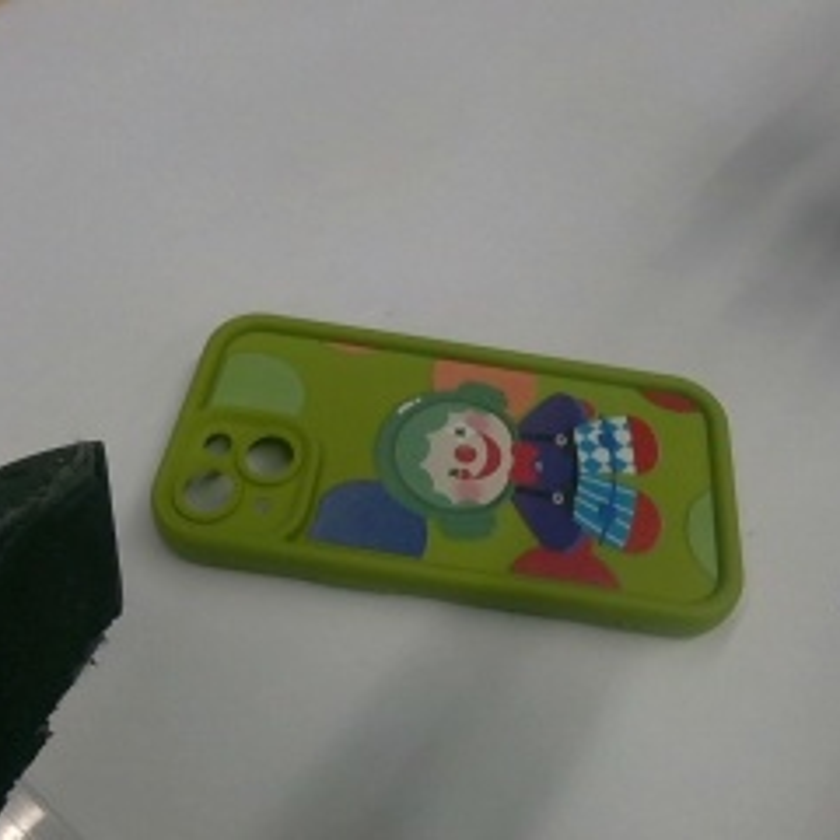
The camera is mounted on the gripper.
Q1. Range to the green case @ (463, 474)?
A1. 20.2 cm

